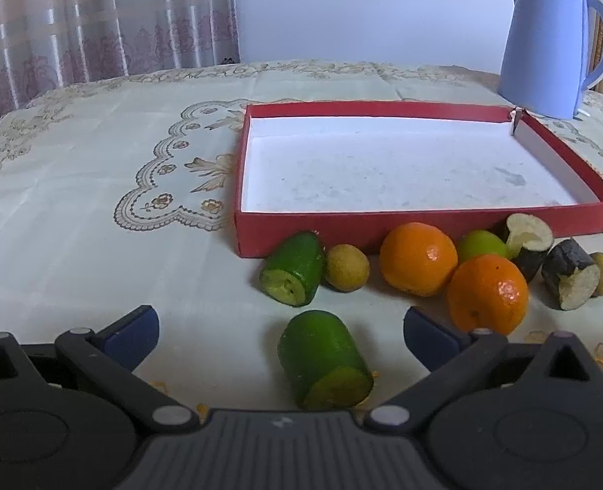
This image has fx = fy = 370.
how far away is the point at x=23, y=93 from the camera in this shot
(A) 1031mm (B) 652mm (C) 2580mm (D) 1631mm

B

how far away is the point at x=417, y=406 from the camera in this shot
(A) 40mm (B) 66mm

B

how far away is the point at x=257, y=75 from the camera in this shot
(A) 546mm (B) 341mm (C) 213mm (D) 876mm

A

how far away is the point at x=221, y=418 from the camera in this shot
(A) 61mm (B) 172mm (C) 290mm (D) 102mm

A

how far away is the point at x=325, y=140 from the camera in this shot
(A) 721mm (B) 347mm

B

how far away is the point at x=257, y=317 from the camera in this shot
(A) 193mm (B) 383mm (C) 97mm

A

